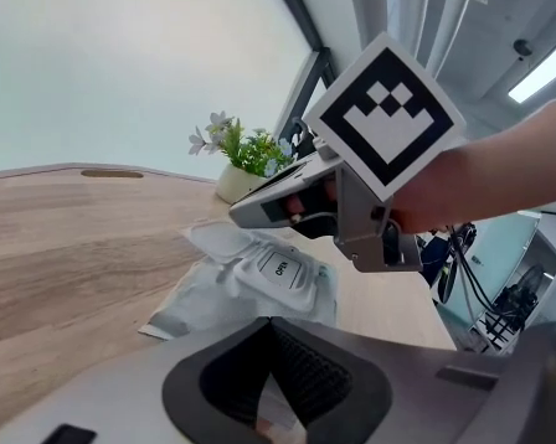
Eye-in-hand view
[INFO] farther target (the surface at 188,300, the surface at 179,201): The surface at 179,201.
[INFO] more distant of the surface at 374,109 / the surface at 184,168: The surface at 184,168.
[INFO] distance to the surface at 215,114 minus distance to the surface at 379,329: 15.8 cm.
[INFO] depth of the surface at 430,154: 8.1 cm.
[INFO] straight-line distance the surface at 215,114 to the surface at 184,168: 55.3 cm.
[INFO] the surface at 430,154 to the surface at 379,329 dist: 22.7 cm.
[INFO] 3D distance between the surface at 179,201 and the surface at 374,109: 31.1 cm.
